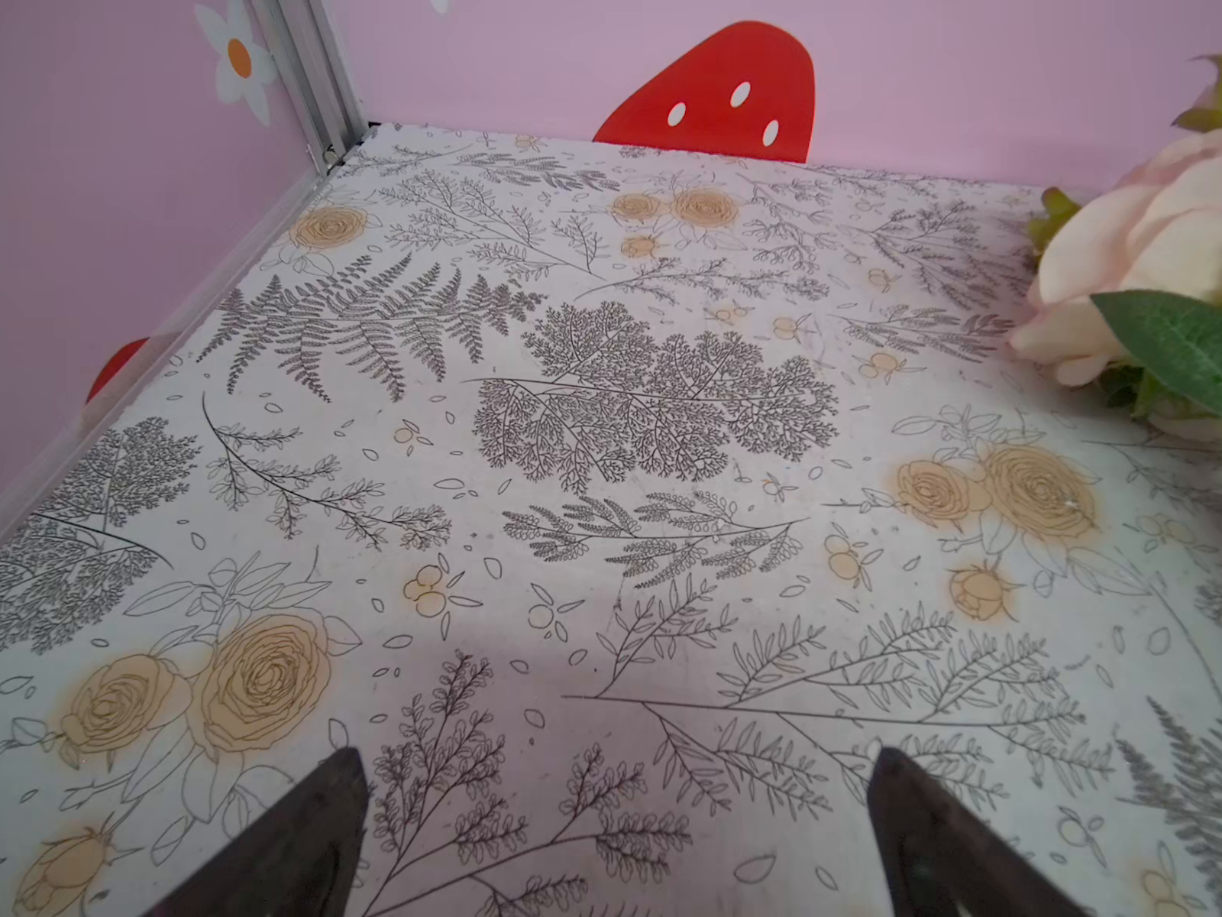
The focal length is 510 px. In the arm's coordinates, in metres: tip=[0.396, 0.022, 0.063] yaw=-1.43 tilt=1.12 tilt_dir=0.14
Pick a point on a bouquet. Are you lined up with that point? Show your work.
Bouquet: pixel (1204, 284)
Going straight down, the gripper lands at: (626, 803)
Offset right in the picture ≈ 0.188 m
Offset up in the picture ≈ 0.129 m
Picture right, in the arm's axes = (cos(yaw), sin(yaw)) = (cos(-1.43), sin(-1.43)) = (0.140, -0.990)
Picture up, in the arm's axes = (-sin(yaw), cos(yaw)) = (0.990, 0.140)
Move = offset right × picture right + offset up × picture up = 0.188 × (0.140, -0.990) + 0.129 × (0.990, 0.140) = (0.154, -0.168) m
Target = tip + move = (0.396, 0.022) + (0.154, -0.168) = (0.550, -0.146) m
Distance to move = √(0.154² + (-0.168)²) = 0.228 m
Lined up (within 0.02 m)? 0.228 ≥ 0.02, so no
